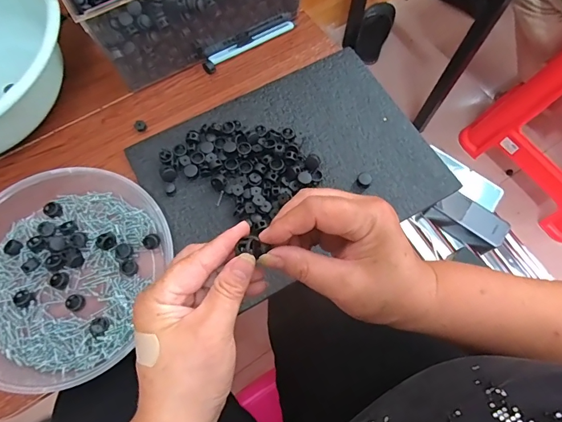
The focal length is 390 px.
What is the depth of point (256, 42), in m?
0.552
